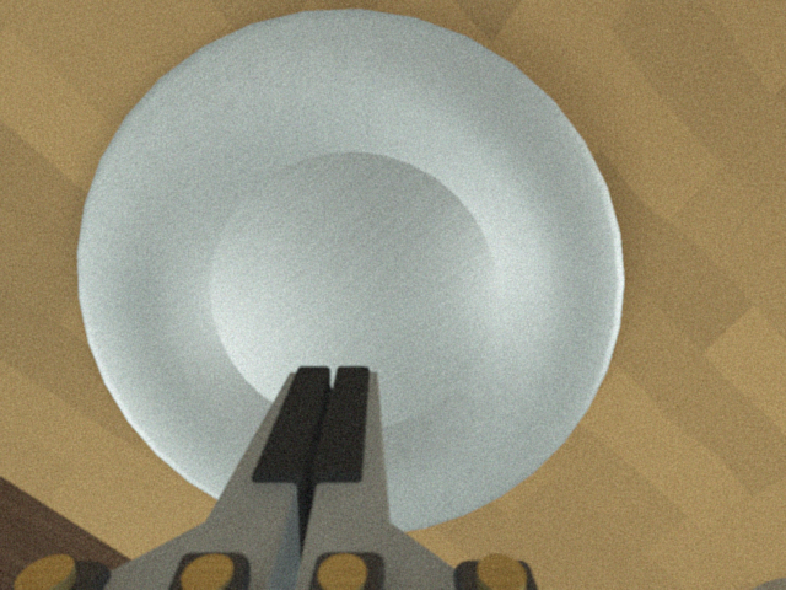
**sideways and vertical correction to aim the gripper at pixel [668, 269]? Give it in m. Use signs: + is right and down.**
(+0.134, -0.003)

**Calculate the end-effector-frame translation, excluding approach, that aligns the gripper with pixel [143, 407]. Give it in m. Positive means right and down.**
(-0.095, +0.054)

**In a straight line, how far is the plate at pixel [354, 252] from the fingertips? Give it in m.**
0.113

